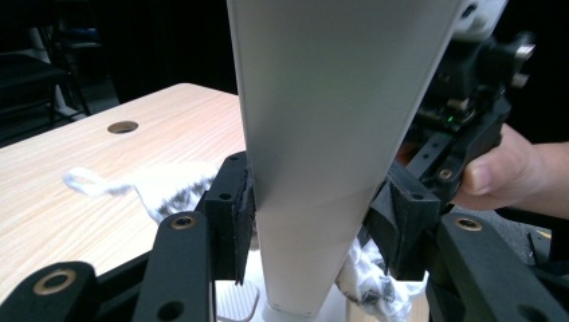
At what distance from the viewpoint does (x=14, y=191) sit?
0.358 meters

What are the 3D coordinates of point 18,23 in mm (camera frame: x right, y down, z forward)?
(-1022, -528, 1113)

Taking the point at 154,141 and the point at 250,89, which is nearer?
the point at 250,89

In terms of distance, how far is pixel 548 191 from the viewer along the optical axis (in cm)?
23.3

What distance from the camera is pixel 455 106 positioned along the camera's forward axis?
17.4 centimetres

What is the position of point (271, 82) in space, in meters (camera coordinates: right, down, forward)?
(-0.003, -0.016, 0.061)

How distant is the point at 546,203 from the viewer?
250mm

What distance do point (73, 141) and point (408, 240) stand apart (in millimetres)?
540

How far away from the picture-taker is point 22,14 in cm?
111.0

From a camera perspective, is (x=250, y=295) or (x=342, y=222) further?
(x=250, y=295)

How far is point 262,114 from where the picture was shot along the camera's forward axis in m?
0.069

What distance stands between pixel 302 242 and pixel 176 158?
0.370m

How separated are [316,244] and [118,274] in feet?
0.247

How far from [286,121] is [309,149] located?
0.034 ft

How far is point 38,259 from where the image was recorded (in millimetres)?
281

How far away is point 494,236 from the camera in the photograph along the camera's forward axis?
6.4 cm

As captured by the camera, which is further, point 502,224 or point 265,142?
point 502,224

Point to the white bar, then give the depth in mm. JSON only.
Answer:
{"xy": [336, 121], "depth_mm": 66}
